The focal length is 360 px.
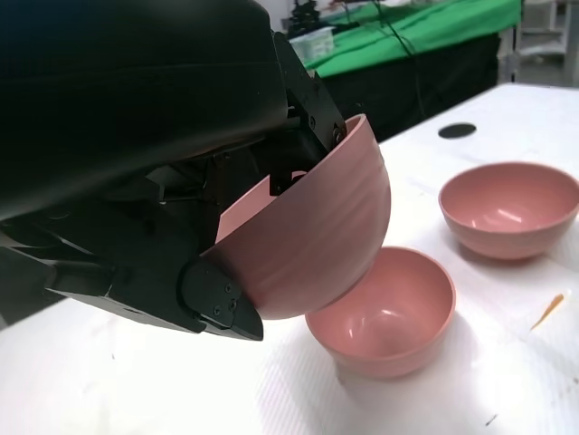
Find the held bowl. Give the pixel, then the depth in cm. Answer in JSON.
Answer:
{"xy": [311, 239], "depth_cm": 12.1}

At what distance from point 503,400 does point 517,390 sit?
0.043 feet

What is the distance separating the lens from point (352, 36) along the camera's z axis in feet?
3.234

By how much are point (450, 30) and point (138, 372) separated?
981 mm

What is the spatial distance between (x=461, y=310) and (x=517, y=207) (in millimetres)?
143

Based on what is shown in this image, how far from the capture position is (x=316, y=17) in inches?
48.48

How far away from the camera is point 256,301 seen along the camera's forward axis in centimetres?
13.2

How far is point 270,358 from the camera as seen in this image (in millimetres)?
338

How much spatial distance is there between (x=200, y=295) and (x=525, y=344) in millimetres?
279

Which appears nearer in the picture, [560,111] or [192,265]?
[192,265]

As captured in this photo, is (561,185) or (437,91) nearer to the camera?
(561,185)

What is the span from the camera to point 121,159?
62 mm

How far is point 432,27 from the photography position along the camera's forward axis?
2.906 feet

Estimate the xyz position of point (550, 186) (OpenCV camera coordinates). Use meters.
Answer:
(0.254, -0.031, 0.352)

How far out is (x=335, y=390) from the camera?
0.293m

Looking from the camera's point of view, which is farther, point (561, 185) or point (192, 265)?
point (561, 185)

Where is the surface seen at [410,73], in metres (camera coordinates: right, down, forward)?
(0.289, -0.358, 0.889)

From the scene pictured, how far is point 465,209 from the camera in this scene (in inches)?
15.44
